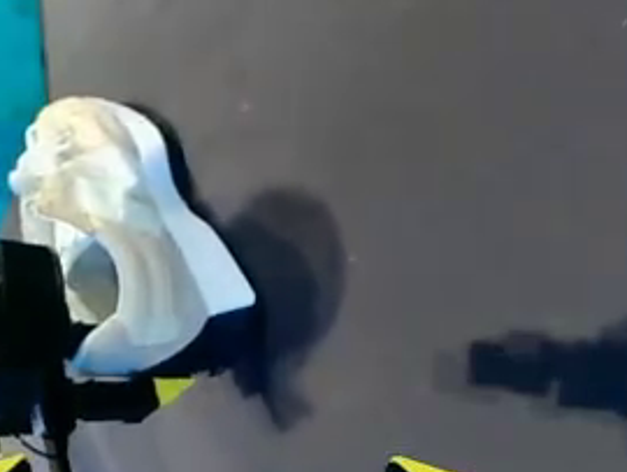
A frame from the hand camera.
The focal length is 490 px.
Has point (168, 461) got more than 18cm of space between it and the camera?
yep
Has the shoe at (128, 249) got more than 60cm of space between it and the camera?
nope
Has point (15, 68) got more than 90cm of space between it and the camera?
nope
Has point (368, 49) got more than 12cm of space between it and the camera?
yep
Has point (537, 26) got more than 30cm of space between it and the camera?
nope
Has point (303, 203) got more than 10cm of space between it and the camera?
yep
